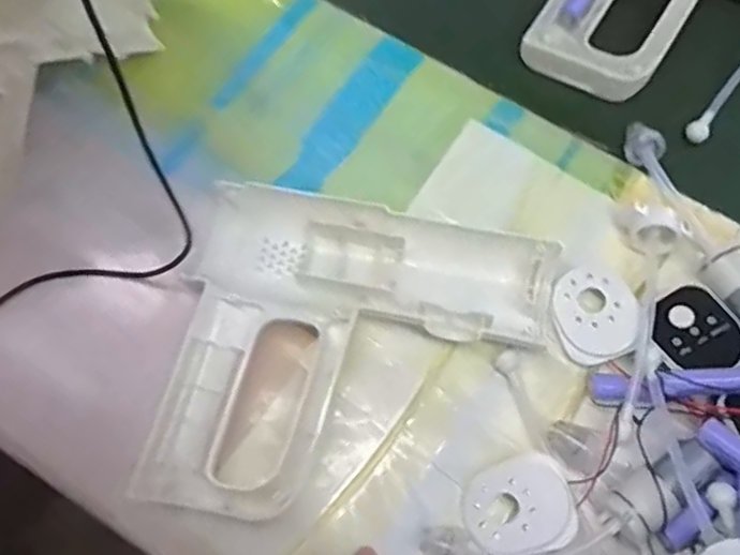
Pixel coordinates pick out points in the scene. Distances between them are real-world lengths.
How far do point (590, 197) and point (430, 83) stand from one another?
0.13 meters

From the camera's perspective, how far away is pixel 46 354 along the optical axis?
0.42m

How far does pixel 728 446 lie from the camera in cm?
33.7

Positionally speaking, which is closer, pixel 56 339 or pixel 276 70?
pixel 56 339

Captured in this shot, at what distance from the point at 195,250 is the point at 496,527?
23.3 centimetres

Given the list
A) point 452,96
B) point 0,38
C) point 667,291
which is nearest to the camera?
point 0,38

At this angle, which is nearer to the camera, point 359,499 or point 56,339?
point 359,499

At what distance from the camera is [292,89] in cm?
46.6

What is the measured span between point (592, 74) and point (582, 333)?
18.4cm

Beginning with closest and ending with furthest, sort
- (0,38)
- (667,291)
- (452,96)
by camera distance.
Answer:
(0,38) → (667,291) → (452,96)

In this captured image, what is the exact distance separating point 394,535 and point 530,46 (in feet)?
1.07

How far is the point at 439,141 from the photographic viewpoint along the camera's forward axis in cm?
44.2

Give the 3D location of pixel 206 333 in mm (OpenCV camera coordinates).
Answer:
(-92, 32, 386)

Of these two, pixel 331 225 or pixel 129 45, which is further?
pixel 129 45

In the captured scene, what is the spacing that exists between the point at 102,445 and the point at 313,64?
0.29 metres

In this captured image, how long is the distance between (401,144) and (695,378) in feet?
0.73

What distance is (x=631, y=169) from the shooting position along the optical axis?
44.2 centimetres

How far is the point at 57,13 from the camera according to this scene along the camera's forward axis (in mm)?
386

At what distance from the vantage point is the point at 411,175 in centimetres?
43.7

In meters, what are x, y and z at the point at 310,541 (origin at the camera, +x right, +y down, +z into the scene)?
(-0.032, 0.142, 0.371)

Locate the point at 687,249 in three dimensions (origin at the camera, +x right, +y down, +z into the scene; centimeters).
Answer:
(19.5, -1.7, 42.3)

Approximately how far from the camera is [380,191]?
0.43 metres

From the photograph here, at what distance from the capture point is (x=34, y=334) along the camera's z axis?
42.1 centimetres
